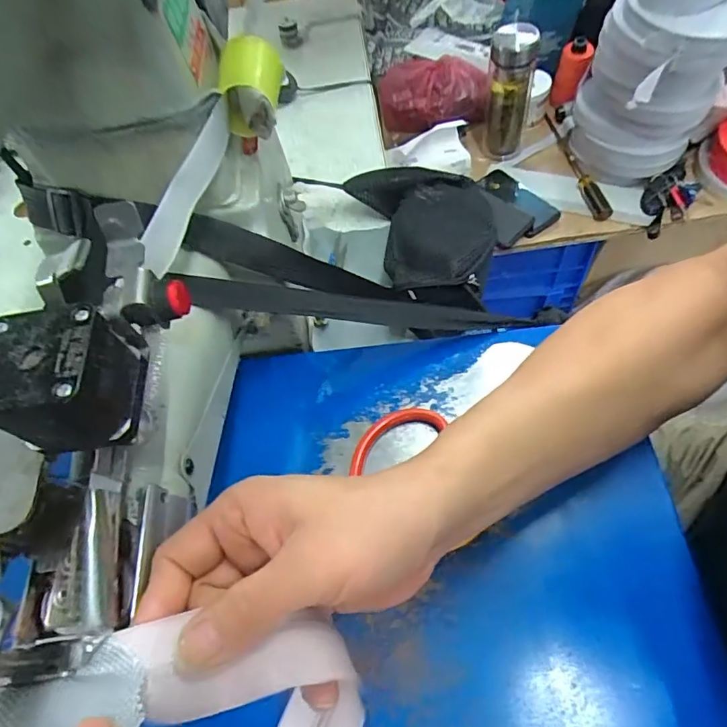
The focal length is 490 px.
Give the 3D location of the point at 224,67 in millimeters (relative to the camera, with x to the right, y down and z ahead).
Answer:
(-92, -195, 324)

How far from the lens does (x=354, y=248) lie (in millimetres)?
539

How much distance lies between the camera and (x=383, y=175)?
519mm

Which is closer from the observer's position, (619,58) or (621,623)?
(621,623)

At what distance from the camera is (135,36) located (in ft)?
0.816

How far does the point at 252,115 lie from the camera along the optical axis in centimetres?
32.4

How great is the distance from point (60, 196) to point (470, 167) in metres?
0.741

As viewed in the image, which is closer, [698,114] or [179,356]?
[179,356]

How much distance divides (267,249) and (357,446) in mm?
161

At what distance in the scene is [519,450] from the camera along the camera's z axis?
0.823 ft

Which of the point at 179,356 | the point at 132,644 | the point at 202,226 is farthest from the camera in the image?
the point at 202,226

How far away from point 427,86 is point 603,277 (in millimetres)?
524

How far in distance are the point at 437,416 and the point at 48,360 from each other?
0.869 feet

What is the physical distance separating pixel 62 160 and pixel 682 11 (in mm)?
828

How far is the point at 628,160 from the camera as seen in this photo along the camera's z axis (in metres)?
0.853

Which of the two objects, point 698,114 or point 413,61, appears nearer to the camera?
point 698,114

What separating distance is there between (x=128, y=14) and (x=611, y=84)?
30.92 inches

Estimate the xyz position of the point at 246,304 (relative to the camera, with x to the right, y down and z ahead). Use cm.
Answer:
(-7.8, -4.0, 32.7)

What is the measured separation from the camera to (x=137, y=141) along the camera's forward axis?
29.7 cm

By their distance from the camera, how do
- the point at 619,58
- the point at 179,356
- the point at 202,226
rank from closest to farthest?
the point at 179,356 < the point at 202,226 < the point at 619,58

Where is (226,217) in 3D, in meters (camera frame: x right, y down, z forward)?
(-0.095, -0.101, 0.341)

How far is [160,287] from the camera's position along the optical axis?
213 millimetres

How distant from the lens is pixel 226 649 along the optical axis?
0.648 feet
